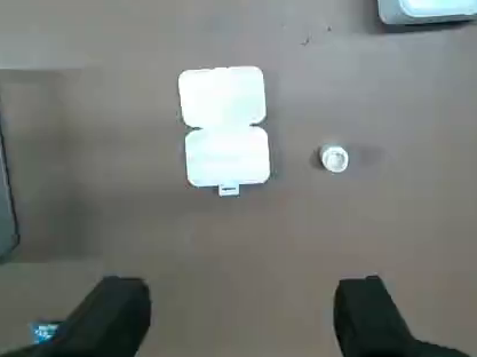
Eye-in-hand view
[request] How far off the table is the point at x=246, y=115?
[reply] 1.5 cm
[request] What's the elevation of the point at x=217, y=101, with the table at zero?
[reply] 1.5 cm
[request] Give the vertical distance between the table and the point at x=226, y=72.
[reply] 2.2 cm
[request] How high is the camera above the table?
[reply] 59.7 cm
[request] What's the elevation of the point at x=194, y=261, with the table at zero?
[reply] 0.0 cm
